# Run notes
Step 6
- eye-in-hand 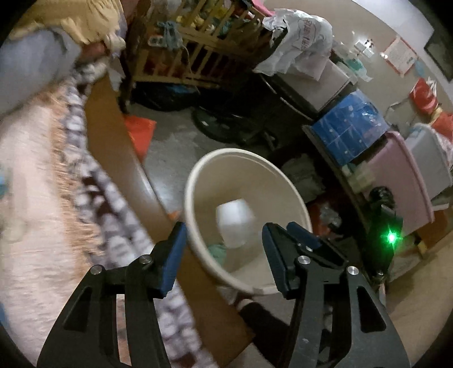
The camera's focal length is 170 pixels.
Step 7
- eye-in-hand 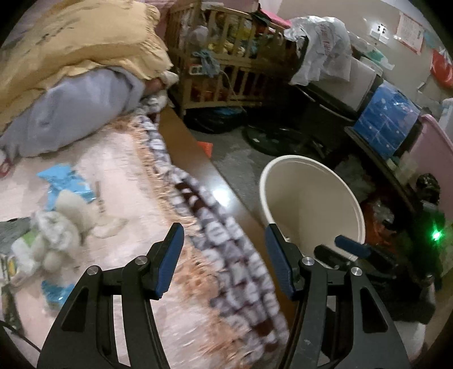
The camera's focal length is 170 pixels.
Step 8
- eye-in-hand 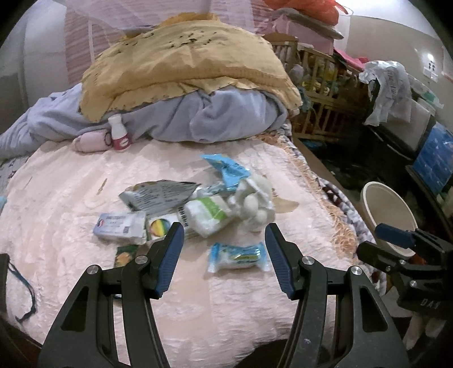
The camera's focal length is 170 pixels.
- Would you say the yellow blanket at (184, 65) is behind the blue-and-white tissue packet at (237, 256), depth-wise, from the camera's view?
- yes
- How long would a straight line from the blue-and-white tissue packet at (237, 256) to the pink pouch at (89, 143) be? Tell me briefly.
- Around 525 millimetres, point to point.
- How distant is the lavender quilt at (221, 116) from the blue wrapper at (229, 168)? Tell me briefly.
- About 130 millimetres, straight-line.
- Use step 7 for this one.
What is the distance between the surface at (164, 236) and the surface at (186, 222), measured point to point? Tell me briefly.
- Roughly 33 millimetres in a straight line.
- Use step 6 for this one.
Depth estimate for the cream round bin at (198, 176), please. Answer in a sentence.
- Its depth is about 265 millimetres.
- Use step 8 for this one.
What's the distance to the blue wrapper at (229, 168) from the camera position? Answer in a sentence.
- Its depth is about 337 millimetres.
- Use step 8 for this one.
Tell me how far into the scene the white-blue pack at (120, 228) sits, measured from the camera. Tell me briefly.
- About 233 millimetres from the camera.
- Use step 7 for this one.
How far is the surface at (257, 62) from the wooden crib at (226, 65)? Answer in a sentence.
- I'd say 210 millimetres.
